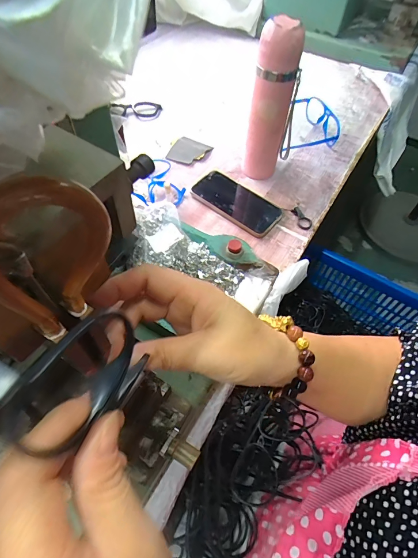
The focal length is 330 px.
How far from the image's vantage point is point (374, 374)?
0.282 metres

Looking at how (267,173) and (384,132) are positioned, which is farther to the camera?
(384,132)

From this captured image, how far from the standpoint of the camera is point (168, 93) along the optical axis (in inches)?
47.55

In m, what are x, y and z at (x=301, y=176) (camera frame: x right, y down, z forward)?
(0.181, -0.202, 0.640)

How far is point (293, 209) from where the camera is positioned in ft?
1.917

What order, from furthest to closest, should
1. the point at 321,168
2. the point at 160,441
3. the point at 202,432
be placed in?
the point at 321,168, the point at 202,432, the point at 160,441

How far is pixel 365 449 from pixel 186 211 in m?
0.435

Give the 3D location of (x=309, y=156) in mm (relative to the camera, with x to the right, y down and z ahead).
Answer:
(209, -254, 679)

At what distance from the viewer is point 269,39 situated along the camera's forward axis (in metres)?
0.440

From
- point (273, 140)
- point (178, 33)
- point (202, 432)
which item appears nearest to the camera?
point (202, 432)

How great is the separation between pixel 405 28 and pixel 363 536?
3.788 ft

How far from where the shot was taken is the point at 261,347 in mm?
223

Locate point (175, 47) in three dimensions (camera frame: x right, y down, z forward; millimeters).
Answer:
(-111, -760, 1073)

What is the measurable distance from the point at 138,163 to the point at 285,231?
1.370ft

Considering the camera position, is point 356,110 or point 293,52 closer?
point 293,52

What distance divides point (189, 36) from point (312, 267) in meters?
0.828

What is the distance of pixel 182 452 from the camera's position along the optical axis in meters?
0.298

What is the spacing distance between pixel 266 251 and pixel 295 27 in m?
0.302

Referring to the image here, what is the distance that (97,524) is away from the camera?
0.127 metres

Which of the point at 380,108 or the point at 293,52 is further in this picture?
the point at 380,108

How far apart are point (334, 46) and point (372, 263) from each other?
3.032 ft

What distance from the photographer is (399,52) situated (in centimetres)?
87.3

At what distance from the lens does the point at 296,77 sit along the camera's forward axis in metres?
0.489
